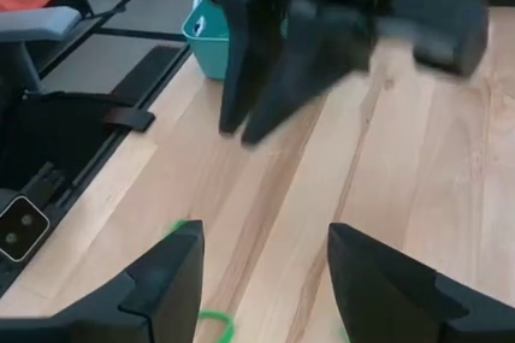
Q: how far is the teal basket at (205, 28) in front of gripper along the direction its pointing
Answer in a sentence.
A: The forward distance from the fingertips along the gripper's pointing direction to the teal basket is 38.1 cm.
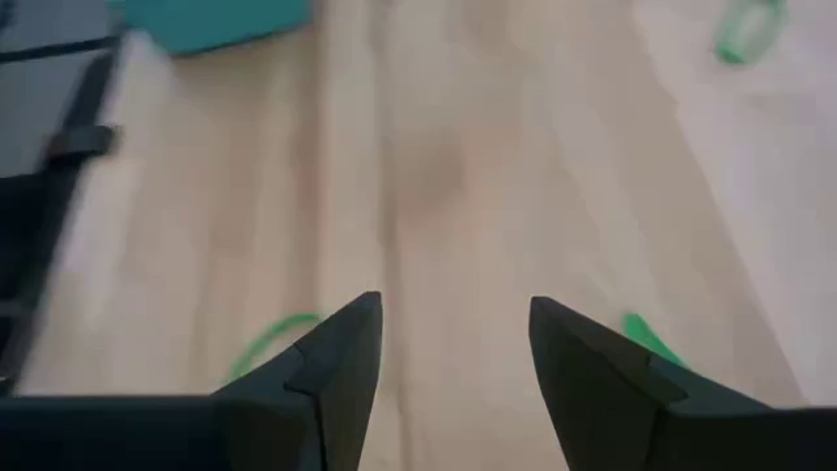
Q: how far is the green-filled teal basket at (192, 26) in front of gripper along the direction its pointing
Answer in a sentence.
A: The forward distance from the fingertips along the gripper's pointing direction to the green-filled teal basket is 26.6 cm.
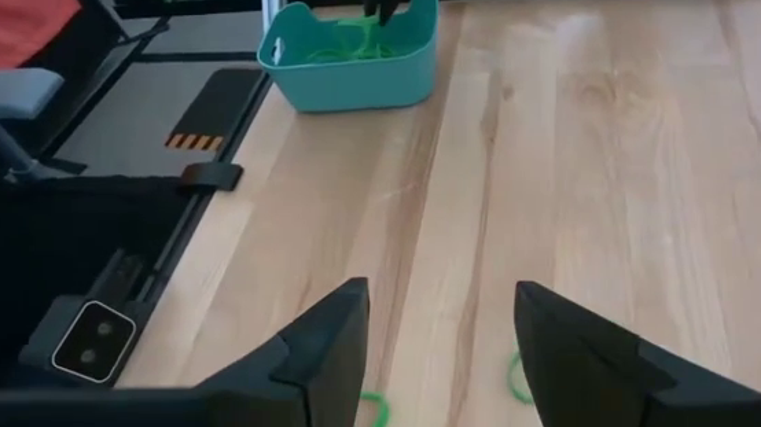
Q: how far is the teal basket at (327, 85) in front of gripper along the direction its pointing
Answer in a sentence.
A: The forward distance from the fingertips along the gripper's pointing direction to the teal basket is 29.5 cm.
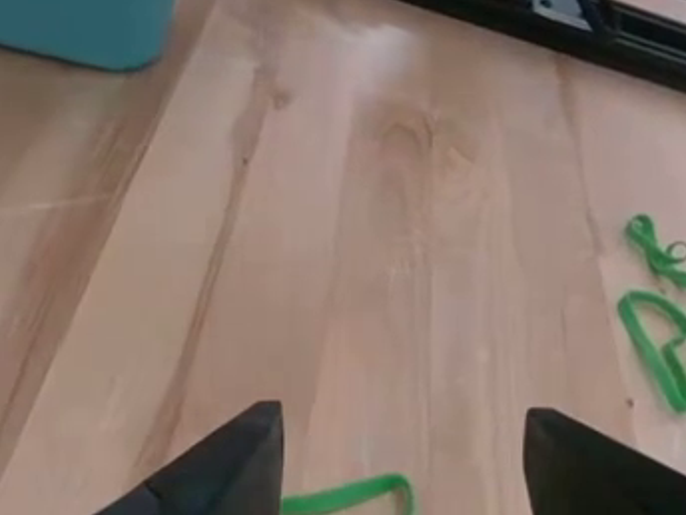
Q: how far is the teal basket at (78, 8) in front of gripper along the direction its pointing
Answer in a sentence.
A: The forward distance from the fingertips along the gripper's pointing direction to the teal basket is 22.4 cm.
